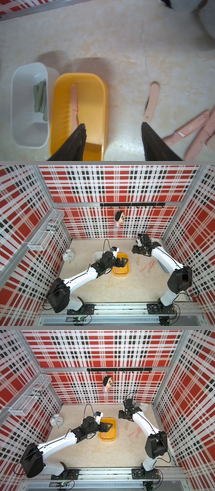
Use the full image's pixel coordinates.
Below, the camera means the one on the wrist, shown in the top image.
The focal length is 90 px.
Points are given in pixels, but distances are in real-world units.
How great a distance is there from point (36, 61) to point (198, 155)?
60.9cm

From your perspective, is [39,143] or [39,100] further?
[39,100]

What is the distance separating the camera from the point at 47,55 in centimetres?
38.8

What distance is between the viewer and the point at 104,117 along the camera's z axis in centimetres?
22.6

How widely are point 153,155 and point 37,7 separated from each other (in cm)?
63.3

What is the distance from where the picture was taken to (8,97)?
1.463 ft

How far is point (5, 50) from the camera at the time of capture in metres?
0.485

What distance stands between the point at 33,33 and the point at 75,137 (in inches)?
20.89

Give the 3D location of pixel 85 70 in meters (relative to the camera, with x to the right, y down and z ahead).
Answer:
(-0.077, -0.034, 0.325)

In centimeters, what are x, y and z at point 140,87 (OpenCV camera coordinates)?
(9.8, 1.9, 26.1)

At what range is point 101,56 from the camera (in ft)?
1.011

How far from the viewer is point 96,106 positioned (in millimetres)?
301

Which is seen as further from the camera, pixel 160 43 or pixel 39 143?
pixel 39 143

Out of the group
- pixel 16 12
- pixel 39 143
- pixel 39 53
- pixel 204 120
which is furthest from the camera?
pixel 16 12

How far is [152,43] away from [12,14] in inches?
27.64

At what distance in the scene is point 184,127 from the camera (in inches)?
8.62

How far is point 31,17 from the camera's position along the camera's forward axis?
441 millimetres
